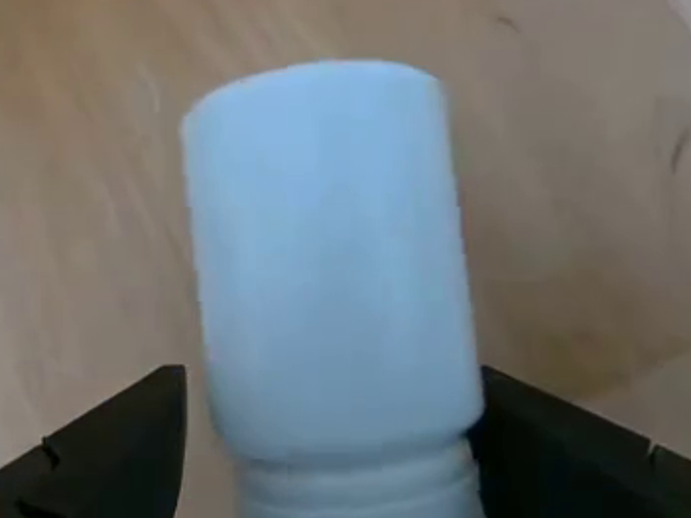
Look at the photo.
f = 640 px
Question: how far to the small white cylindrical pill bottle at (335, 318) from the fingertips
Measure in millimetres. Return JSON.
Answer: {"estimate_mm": 35}

